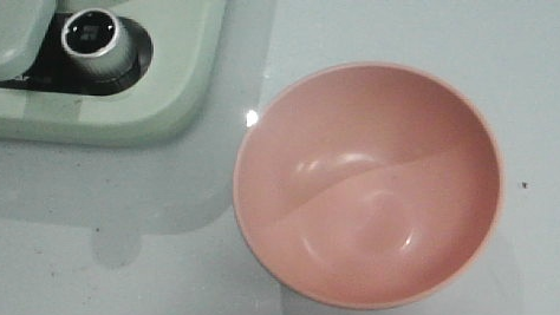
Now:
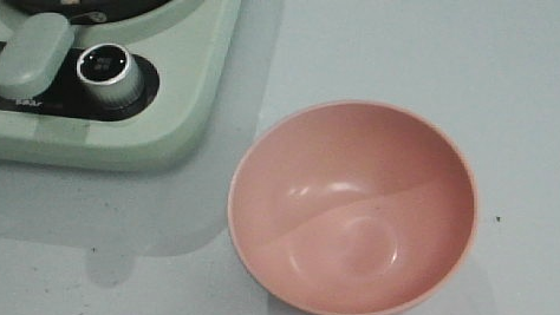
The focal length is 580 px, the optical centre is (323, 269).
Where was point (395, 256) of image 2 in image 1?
[413, 233]
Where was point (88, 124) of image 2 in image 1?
[79, 100]
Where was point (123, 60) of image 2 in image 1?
[111, 27]
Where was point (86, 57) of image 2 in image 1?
[71, 26]
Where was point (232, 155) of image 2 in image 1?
[236, 120]
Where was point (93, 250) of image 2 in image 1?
[98, 230]
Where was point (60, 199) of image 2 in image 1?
[60, 175]
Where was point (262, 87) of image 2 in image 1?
[266, 42]
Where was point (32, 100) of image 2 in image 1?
[18, 76]
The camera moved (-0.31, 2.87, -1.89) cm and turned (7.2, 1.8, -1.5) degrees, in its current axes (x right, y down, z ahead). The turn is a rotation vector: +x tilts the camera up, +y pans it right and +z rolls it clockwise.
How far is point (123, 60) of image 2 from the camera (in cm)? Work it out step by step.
In image 1: (111, 27)
Lens distortion: small
Corrected for the turn = (111, 27) rotated by (-7.2, -1.8, 1.5) degrees = (105, 101)
Shift in y = 101 - 60 = 41 px
Pixels from centre = 101 - 269 = -168 px
Depth = (focal length × move down - pixels from centre × move ahead) / shift = (580 × 2.87 - (-168) × (-1.89)) / 41 = (1664.6 - 317.52) / 41 = 1347.08 / 41 = 32.9 cm
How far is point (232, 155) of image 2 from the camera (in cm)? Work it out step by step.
In image 1: (236, 120)
Lens distortion: small
Corrected for the turn = (236, 120) rotated by (-7.2, -1.8, 1.5) degrees = (223, 193)
Shift in y = 193 - 155 = 38 px
Pixels from centre = 193 - 269 = -76 px
Depth = (focal length × move down - pixels from centre × move ahead) / shift = (580 × 2.87 - (-76) × (-1.89)) / 38 = (1664.6 - 143.64) / 38 = 1520.96 / 38 = 40.0 cm
